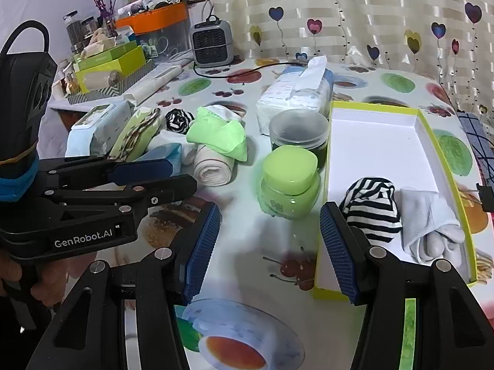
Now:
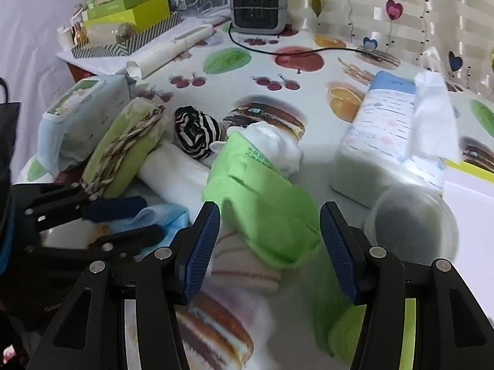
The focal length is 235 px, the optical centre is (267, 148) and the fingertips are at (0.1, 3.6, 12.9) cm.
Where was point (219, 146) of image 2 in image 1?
[193, 122]
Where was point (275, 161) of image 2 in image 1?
[222, 116]
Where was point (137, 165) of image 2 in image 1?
[146, 142]
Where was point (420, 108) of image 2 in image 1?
[302, 74]
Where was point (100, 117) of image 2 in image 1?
[114, 126]
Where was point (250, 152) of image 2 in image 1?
[208, 113]
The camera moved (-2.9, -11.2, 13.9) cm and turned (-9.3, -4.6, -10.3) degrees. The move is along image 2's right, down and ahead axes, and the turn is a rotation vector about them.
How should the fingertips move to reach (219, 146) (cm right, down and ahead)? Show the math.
In image 1: (193, 122)
Lens distortion: small
With the camera's turn undone = (193, 122) rotated by (9.3, 4.6, 10.3) degrees = (220, 72)
Shift in y = 72 − 146 = -74 px
Pixels from centre = 72 − 148 = -76 px
Depth = (focal length × move down − pixels from centre × move ahead) ÷ shift = (235 × (-11.2) − (-76) × 13.9) ÷ (-74) = (-2632 − (-1056.4)) ÷ (-74) = -1575.6 ÷ (-74) = 21.3 cm
Right of the camera = (x − centre x) × depth ÷ focal length = (219 − 267) × 21.3 ÷ 235 = -4.4 cm
Down from the camera = (y − centre y) × depth ÷ focal length = (146 − 148) × 21.3 ÷ 235 = -0.2 cm
Offset = (right, down, depth) − fingertips = (-4.4, -0.2, 21.3) − (0.1, 3.6, 12.9) = (-4.5, -3.8, 8.4) cm
Between the fingers? no
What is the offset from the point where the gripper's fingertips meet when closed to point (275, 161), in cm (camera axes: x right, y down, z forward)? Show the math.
In image 1: (222, 116)
Lens distortion: small
With the camera's turn undone = (222, 116) rotated by (9.3, 4.6, 10.3) degrees = (250, 71)
Shift in y = 71 − 161 = -90 px
Pixels from centre = 71 − 148 = -77 px
Depth = (focal length × move down − pixels from centre × move ahead) ÷ shift = (235 × (-11.2) − (-77) × 13.9) ÷ (-90) = (-2632 − (-1070.3)) ÷ (-90) = -1561.7 ÷ (-90) = 17.4 cm
Right of the camera = (x − centre x) × depth ÷ focal length = (275 − 267) × 17.4 ÷ 235 = 0.6 cm
Down from the camera = (y − centre y) × depth ÷ focal length = (161 − 148) × 17.4 ÷ 235 = 1.0 cm
Offset = (right, down, depth) − fingertips = (0.6, 1.0, 17.4) − (0.1, 3.6, 12.9) = (0.5, -2.6, 4.5) cm
Between the fingers? no
